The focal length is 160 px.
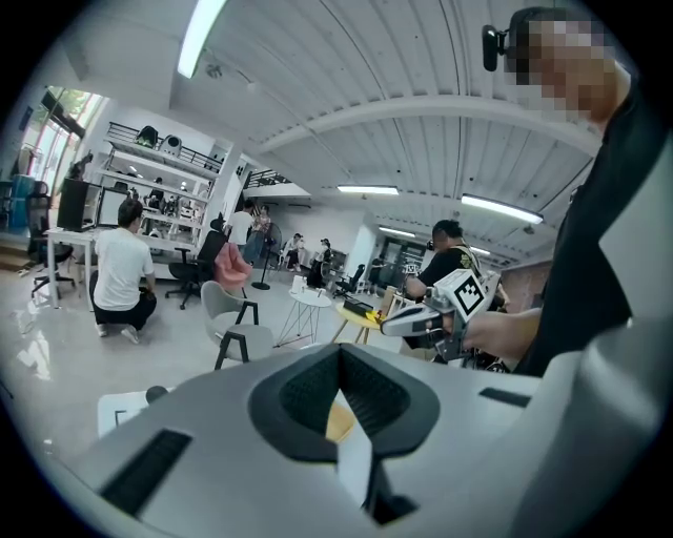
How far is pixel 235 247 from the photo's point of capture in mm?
2557

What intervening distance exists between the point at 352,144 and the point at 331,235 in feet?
10.04

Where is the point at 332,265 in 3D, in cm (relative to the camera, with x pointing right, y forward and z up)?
(-14.0, 498.3, 4.1)

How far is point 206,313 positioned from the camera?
0.77m

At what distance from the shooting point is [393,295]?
321.2 centimetres

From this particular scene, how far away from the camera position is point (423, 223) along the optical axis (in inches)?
173.63

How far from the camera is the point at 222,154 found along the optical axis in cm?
634.6

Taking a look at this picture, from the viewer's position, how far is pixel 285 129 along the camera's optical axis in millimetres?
2046

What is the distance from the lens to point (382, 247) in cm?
518.6

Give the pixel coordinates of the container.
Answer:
(339,419)

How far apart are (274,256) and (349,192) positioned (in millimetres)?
3088

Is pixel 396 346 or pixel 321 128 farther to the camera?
pixel 396 346

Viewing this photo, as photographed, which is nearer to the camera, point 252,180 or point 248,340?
point 248,340

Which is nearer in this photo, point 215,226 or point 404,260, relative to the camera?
point 215,226

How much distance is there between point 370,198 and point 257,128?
2952 mm

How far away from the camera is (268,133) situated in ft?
7.25

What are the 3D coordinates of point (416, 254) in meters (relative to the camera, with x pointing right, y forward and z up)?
(2.564, 4.796, 0.381)

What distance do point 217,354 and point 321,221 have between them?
463.6cm
